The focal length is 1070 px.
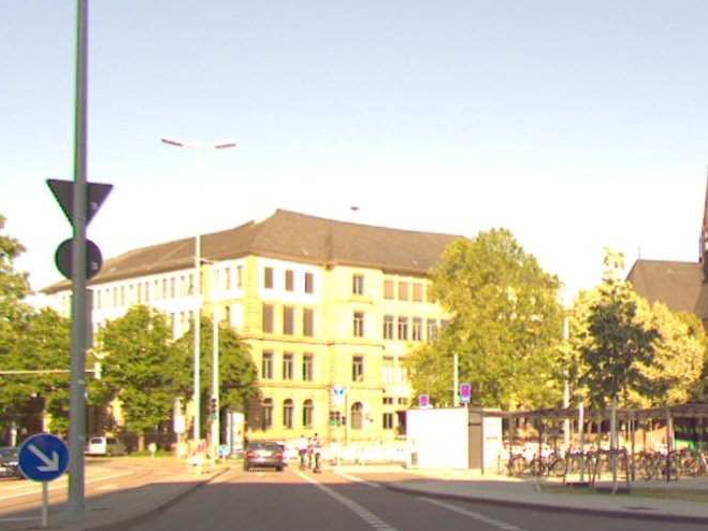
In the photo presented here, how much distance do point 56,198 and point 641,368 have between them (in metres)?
15.5

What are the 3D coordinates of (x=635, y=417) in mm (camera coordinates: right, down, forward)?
(9789, 5101, 36294)

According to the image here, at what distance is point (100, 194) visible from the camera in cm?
1613

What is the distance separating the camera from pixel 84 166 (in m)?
16.0

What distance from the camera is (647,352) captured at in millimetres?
25873

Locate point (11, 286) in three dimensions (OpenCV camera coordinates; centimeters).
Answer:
(-1928, 148, 6887)

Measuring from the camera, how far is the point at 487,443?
49884mm

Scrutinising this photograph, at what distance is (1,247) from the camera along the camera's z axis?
226 ft

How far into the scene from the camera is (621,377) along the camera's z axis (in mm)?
26284

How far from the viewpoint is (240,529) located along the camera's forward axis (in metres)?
16.4

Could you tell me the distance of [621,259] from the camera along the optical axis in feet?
88.0

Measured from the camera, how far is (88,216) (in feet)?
52.9

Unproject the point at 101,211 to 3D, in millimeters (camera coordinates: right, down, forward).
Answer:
(-3345, -665, 16161)
